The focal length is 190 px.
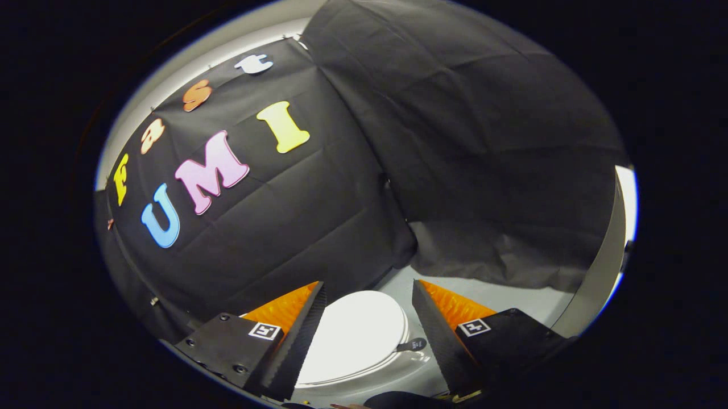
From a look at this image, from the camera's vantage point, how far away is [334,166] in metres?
0.81

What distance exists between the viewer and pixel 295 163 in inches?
28.97

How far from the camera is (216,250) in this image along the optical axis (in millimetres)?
621

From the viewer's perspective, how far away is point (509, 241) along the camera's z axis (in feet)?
1.88

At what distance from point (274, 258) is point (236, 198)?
346mm

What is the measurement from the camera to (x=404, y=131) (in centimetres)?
68.6

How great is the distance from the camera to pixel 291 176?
736mm

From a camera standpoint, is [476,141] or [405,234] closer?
[476,141]

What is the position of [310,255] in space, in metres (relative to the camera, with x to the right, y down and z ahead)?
(-0.261, 0.224, 0.787)

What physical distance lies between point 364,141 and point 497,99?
0.65 meters

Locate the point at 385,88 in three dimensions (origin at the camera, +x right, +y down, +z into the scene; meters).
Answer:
(0.066, -0.559, 0.578)

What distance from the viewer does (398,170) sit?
33.67 inches

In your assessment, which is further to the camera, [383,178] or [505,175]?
[383,178]

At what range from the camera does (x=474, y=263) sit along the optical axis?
0.72 m

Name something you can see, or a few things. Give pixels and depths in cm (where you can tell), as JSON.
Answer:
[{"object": "small square black-and-white marker", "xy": [264, 330]}, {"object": "pale floor", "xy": [500, 296], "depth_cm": 50.8}, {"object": "lid", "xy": [355, 335]}, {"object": "toilet", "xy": [397, 375]}]

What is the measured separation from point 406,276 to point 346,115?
101.7cm

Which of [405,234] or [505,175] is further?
[405,234]

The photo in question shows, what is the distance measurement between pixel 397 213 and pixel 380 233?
0.554 feet
